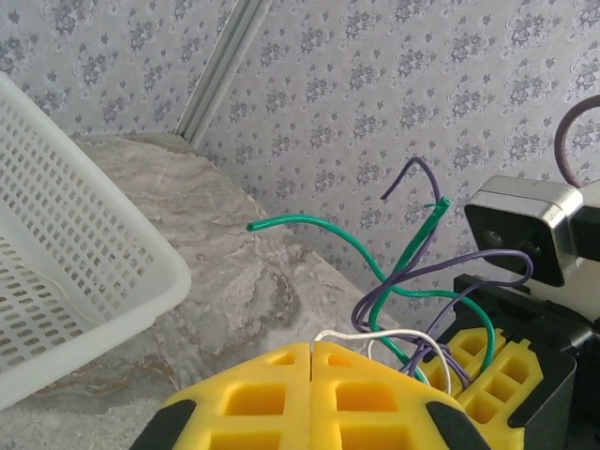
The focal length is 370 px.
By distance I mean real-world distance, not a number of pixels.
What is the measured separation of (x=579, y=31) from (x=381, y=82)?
0.959ft

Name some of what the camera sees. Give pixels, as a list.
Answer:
- green strand (309, 220)
- white strand (375, 334)

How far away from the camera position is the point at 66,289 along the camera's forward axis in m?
0.341

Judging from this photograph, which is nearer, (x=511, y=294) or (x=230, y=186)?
(x=511, y=294)

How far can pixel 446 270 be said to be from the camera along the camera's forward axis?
26.89 inches

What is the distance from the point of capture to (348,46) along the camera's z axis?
25.62 inches

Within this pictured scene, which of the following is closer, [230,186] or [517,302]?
[517,302]

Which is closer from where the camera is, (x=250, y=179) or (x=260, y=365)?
(x=260, y=365)

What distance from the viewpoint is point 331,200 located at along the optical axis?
733mm

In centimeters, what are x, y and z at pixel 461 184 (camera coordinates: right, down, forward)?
(27.4, -7.2, 64.0)

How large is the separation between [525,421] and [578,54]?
23.99 inches

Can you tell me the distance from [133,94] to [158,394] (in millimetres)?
497

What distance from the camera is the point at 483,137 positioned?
2.001ft

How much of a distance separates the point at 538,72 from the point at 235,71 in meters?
0.535

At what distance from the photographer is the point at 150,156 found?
2.043ft

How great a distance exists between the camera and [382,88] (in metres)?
0.647

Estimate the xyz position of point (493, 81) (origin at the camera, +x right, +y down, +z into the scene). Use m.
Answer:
(0.303, -0.232, 0.585)

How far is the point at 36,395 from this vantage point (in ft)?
0.900
